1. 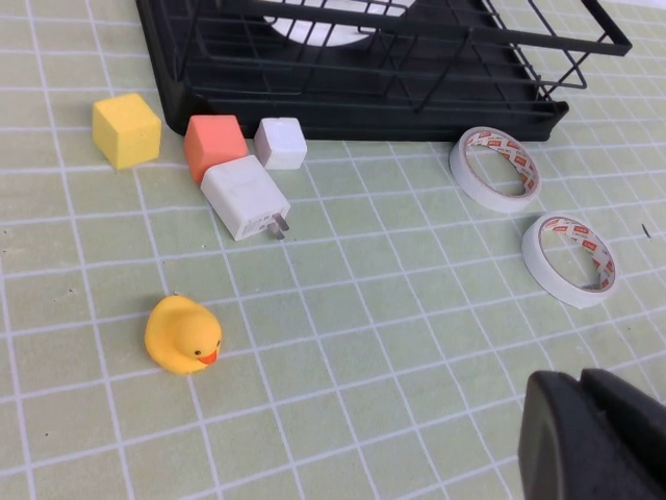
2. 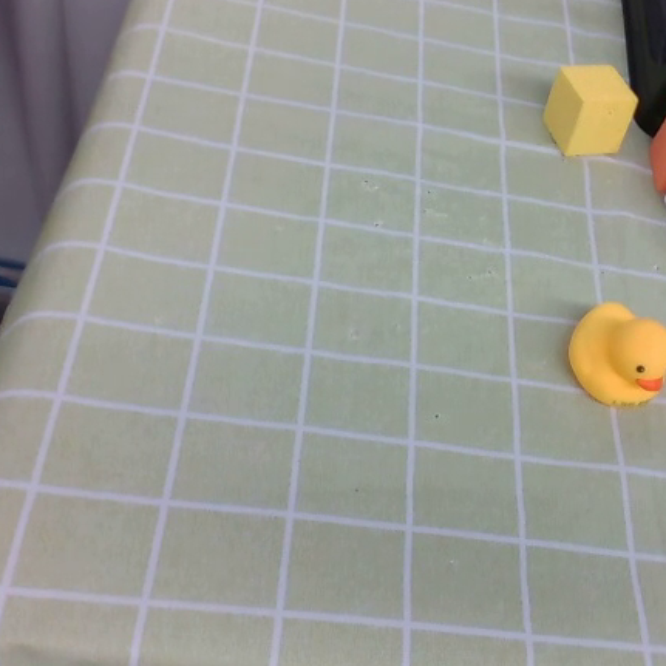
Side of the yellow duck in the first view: left.
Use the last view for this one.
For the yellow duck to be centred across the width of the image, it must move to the left.
